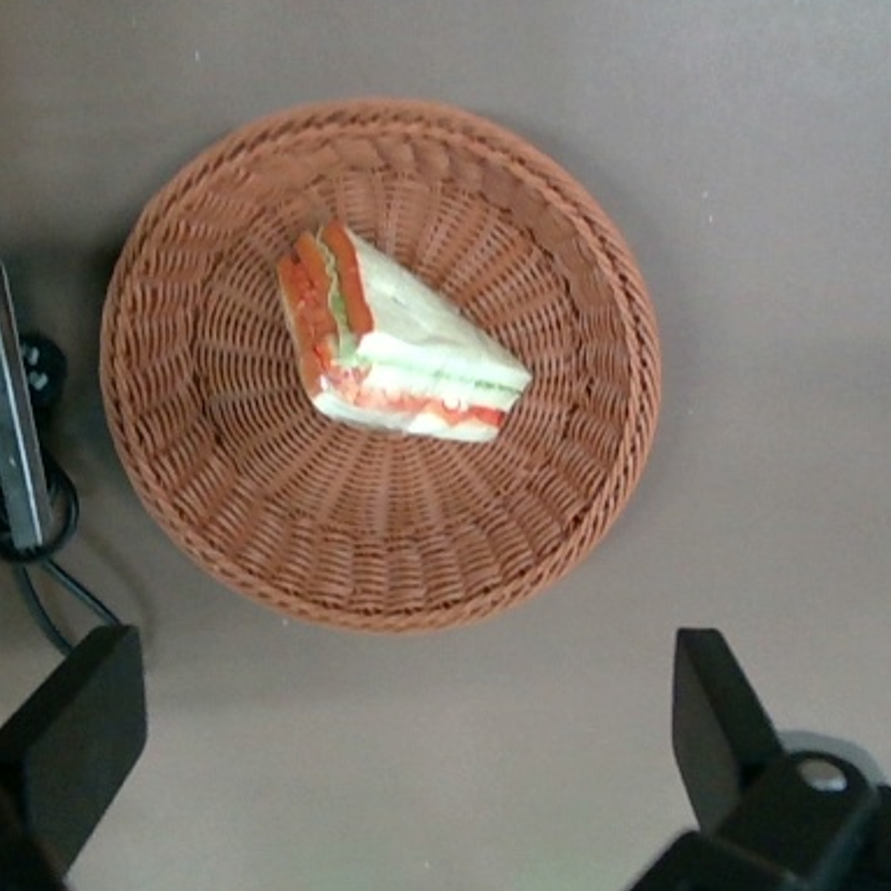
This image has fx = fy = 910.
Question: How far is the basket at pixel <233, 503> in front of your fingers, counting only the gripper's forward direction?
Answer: about 0.349 meters

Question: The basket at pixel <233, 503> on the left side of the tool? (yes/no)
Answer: yes

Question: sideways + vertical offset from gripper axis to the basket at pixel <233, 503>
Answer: 0.130 meters to the left, 0.095 meters down

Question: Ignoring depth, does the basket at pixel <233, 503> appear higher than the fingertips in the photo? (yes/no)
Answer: yes

